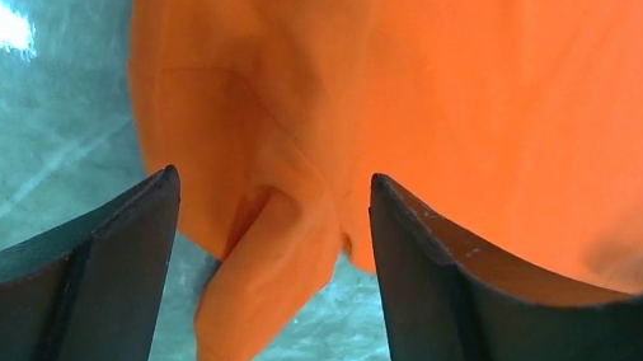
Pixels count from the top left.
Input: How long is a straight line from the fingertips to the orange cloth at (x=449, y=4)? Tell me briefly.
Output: 15.6 centimetres.
